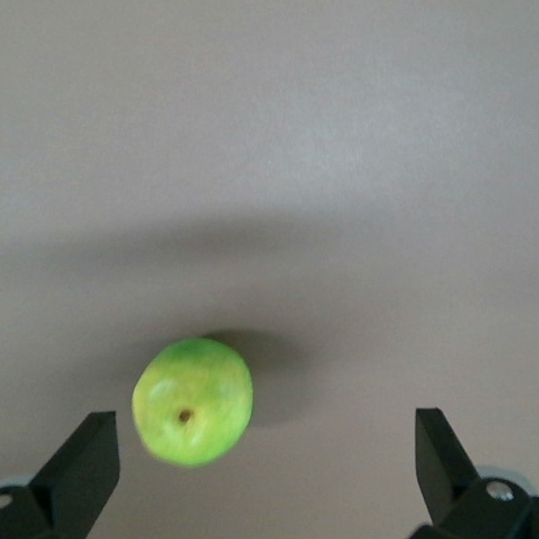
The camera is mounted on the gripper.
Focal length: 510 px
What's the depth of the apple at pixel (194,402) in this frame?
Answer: Around 32.5 centimeters.
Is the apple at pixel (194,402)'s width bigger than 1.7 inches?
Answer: yes
